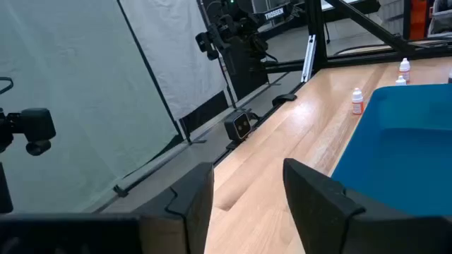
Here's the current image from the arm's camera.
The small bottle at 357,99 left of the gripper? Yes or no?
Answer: no
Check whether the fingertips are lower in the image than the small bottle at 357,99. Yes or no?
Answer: yes
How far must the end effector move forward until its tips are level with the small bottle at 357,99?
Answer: around 32.1 centimetres
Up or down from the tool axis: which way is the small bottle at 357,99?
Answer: down
